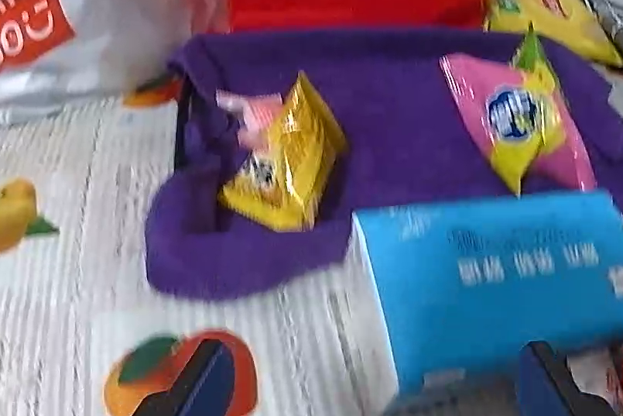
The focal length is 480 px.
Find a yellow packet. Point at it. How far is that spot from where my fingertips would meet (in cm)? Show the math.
Where the fingertips would meet: pixel (374, 347), depth ~ 13.1 cm
Yellow packet: pixel (277, 187), depth ~ 26.4 cm
Ahead = object depth - fingertip depth = 26.4 - 13.1 = 13.3 cm
Right of the fingertips ~ -5.5 cm
Down from the fingertips ~ -5.5 cm
Straight-line distance = sqrt(ahead**2 + right**2 + down**2) = sqrt(13.3**2 + (-5.5)**2 + (-5.5)**2) = 15.4 cm
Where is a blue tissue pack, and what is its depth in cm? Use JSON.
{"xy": [453, 285], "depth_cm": 20.3}
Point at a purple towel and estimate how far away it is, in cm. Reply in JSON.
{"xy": [381, 78], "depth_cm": 38.3}
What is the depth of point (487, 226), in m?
0.224
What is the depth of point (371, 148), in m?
0.332
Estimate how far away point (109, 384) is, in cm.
20.8
